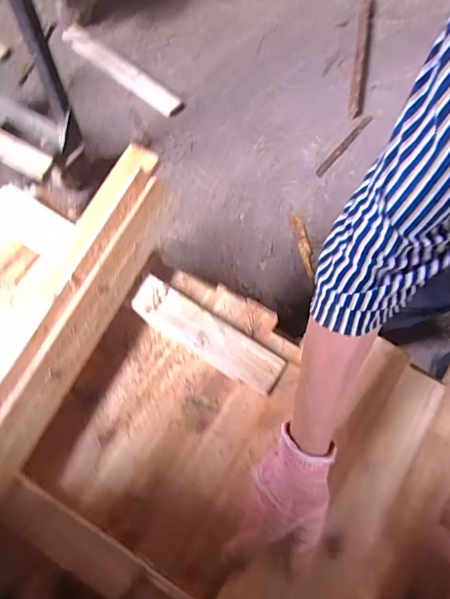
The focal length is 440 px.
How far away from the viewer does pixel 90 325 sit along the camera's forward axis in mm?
566

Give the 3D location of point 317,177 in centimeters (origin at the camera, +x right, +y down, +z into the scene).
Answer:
(25.6, -33.7, 127.3)

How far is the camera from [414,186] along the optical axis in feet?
0.96

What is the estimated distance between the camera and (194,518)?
53.9 cm

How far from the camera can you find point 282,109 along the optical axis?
1.32 metres

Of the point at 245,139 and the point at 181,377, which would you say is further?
the point at 245,139

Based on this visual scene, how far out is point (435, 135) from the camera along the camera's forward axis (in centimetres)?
26.8

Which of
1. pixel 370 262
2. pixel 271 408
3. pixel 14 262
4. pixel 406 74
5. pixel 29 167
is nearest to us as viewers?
pixel 370 262

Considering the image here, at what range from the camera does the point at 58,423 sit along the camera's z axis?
1.994ft

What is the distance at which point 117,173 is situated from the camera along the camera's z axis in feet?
2.19

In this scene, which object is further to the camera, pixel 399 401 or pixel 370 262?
pixel 399 401

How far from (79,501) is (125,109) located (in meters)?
1.15

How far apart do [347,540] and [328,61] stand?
141.8 centimetres

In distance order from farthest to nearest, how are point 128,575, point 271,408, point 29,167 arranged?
point 29,167 > point 271,408 > point 128,575

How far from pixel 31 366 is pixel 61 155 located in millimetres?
759

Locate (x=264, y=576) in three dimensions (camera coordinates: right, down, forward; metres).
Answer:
(0.043, 0.304, 0.462)

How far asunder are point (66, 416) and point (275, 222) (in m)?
0.79

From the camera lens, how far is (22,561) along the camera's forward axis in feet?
1.75

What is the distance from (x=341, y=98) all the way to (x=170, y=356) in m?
1.10

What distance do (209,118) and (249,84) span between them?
155 millimetres

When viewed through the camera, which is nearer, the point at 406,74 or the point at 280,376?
the point at 280,376

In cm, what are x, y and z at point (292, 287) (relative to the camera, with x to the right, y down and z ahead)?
(17.2, -2.8, 114.5)

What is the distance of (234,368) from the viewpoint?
0.59 metres
